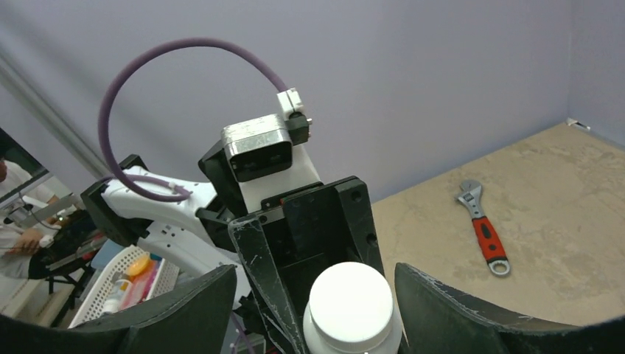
The camera sees the white cap seen at [350, 302] at a depth of 15 centimeters.
